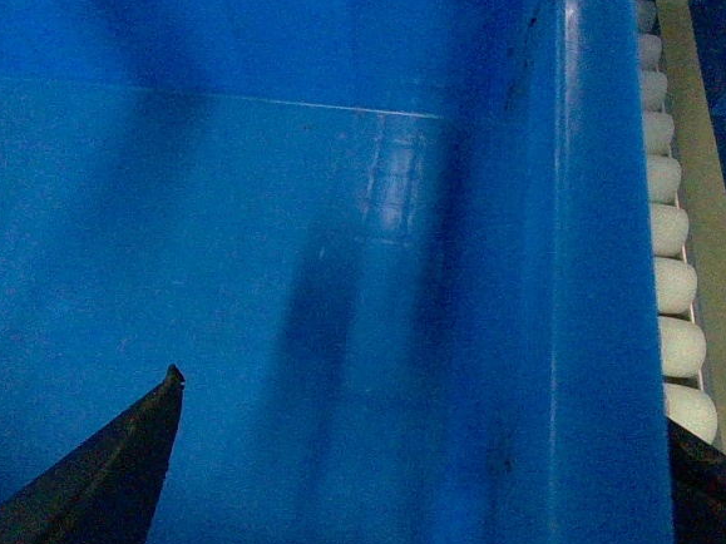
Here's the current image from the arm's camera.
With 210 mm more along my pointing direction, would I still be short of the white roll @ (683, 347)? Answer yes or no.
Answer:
No
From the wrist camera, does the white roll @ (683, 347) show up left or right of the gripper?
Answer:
Right
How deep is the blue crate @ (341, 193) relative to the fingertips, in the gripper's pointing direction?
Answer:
Around 0.175 m
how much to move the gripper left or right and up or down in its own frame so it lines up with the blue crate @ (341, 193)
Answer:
Left by 0.008 m, then down by 0.023 m
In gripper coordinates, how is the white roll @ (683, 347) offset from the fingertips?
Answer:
Right by 0.160 m, then down by 0.081 m, then forward by 0.122 m
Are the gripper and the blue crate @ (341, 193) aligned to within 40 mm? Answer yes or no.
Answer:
Yes
